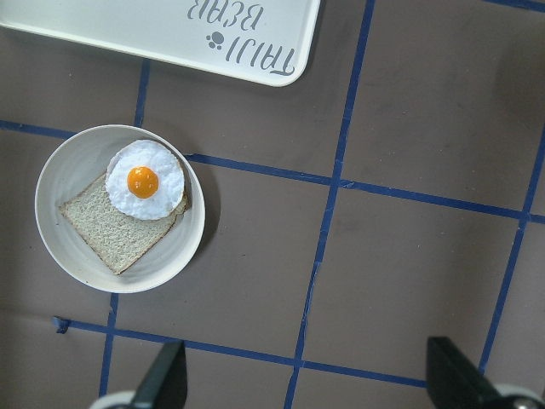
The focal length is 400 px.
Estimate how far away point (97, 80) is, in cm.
47.3
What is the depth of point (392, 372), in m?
0.523
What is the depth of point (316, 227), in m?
0.496
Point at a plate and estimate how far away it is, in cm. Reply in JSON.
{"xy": [82, 158], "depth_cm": 47.2}
